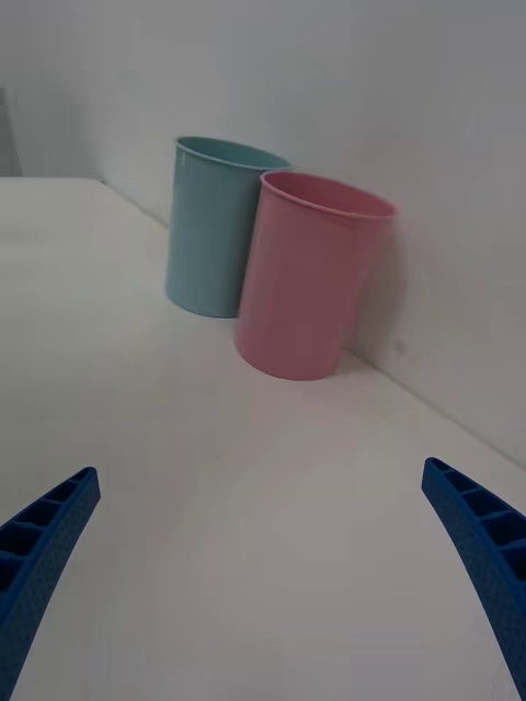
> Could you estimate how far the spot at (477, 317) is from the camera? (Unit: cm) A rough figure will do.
51 cm.
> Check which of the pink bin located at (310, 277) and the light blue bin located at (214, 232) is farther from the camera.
The light blue bin.
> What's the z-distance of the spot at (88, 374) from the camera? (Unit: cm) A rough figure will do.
49 cm.
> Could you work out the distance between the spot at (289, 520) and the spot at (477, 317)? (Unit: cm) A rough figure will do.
33 cm.
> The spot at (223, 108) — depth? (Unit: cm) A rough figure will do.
71 cm.
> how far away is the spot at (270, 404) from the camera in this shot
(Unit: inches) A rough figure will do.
20 in.
